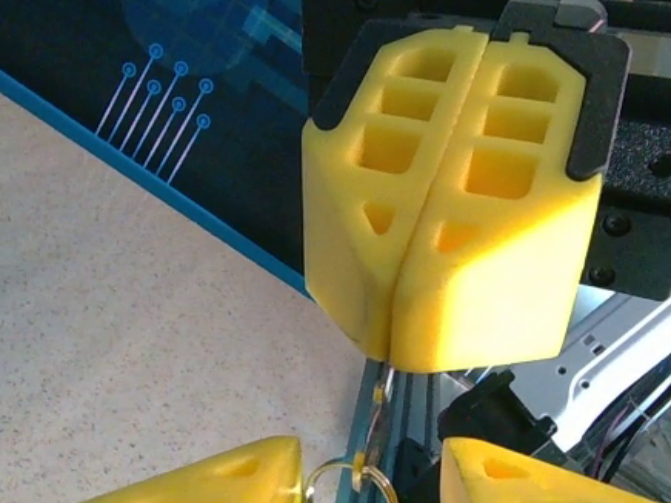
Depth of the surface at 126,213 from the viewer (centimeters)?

64.8 centimeters

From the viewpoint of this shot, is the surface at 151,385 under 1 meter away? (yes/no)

yes

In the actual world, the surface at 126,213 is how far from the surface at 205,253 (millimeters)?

93 millimeters

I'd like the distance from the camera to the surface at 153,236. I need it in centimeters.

64.1 centimeters

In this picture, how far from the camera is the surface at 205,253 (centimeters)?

67.7 centimeters

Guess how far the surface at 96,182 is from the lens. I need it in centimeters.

66.7 centimeters

